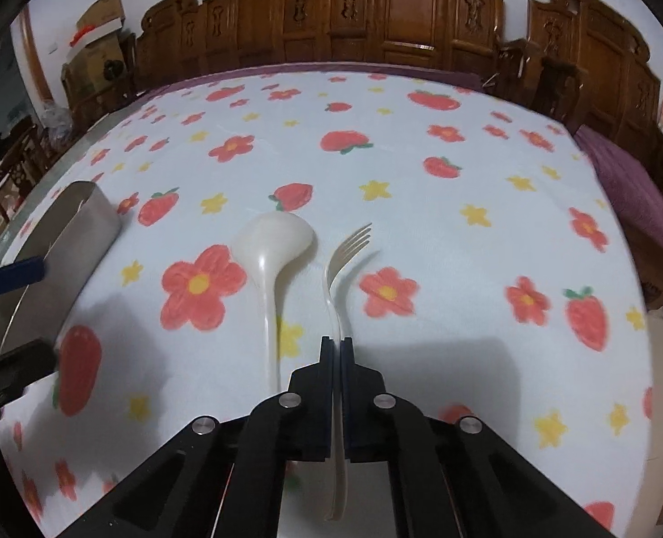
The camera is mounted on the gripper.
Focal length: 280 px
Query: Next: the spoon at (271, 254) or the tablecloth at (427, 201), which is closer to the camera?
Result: The spoon.
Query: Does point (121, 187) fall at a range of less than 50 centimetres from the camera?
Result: Yes.
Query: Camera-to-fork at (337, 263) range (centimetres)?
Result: 15.4 centimetres.
